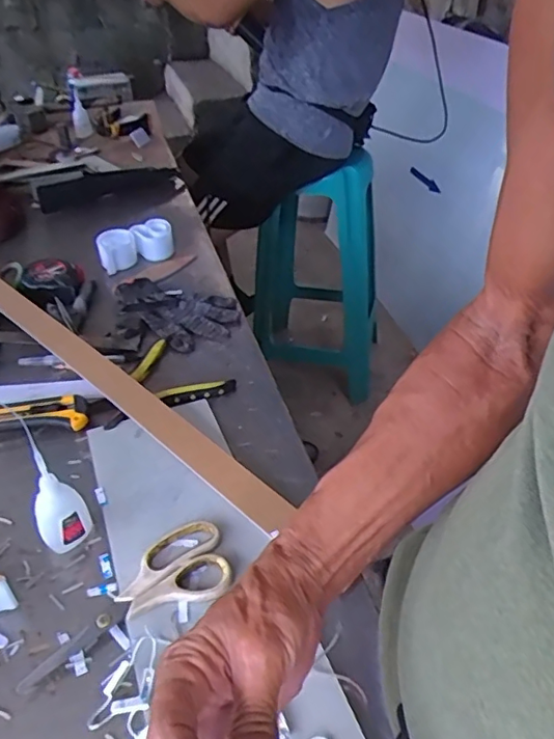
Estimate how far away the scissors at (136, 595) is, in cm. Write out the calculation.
Opposite edges: (17, 686), (232, 577)
True span across the view ~ 20.3 cm
Apparent span = sqrt((232 - 17)**2 + (686 - 577)**2) = 241 px
Focal length ~ 590 px
Depth = focal length * true span / apparent span = 590 * 20.3 / 241 = 49.7 cm
